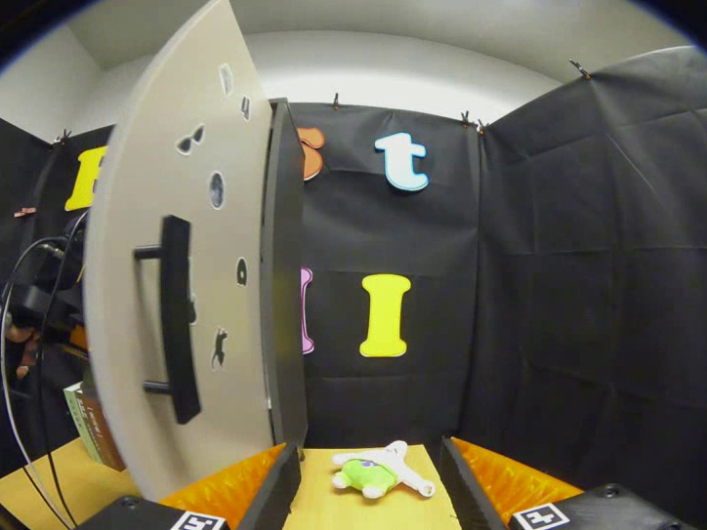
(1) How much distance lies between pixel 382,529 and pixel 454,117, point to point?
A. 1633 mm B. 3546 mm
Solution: A
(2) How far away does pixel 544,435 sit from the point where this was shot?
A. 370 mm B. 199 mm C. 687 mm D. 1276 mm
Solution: C
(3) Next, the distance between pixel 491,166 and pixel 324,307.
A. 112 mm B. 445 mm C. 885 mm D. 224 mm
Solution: C
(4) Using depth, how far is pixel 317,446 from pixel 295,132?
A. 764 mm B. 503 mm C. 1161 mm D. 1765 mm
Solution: C
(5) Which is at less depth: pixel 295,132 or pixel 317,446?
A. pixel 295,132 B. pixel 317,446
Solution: A
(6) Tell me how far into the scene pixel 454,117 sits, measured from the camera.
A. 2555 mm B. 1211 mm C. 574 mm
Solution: B
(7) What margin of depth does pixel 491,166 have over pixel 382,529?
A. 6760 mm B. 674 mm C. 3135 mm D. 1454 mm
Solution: B
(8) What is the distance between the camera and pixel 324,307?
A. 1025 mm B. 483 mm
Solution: A
